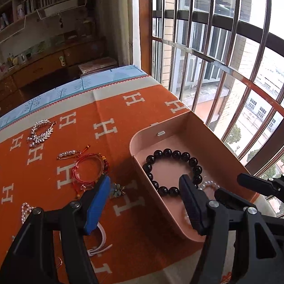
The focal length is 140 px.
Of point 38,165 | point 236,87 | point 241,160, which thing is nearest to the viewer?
point 38,165

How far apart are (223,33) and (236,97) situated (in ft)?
0.872

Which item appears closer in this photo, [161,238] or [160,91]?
[161,238]

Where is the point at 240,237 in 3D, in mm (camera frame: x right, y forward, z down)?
(56, 50, 55)

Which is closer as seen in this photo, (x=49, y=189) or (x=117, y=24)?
(x=49, y=189)

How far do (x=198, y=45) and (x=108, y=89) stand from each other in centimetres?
47.3

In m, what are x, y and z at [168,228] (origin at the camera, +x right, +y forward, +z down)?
(0.036, 0.162, 0.119)

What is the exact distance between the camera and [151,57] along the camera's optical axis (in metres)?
0.876

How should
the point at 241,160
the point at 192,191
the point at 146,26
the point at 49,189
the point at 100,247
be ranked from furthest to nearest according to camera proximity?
the point at 146,26
the point at 241,160
the point at 49,189
the point at 100,247
the point at 192,191

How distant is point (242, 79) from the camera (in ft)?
1.156

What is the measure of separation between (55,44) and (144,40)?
3.607 feet

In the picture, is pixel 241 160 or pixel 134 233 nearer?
pixel 134 233

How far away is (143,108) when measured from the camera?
31.9 centimetres

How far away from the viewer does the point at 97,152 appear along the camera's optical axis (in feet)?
0.804

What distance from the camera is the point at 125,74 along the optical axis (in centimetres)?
44.9

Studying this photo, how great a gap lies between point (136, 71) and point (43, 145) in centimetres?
39.0

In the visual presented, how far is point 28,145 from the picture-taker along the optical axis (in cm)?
25.8

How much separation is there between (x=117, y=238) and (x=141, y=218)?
44 mm

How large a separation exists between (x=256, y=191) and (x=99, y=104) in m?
0.364

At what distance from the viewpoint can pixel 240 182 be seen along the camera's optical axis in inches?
5.56

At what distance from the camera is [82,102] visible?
350 millimetres

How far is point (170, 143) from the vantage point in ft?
0.814

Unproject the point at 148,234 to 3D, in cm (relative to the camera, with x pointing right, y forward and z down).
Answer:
(0.8, 15.9, 12.5)
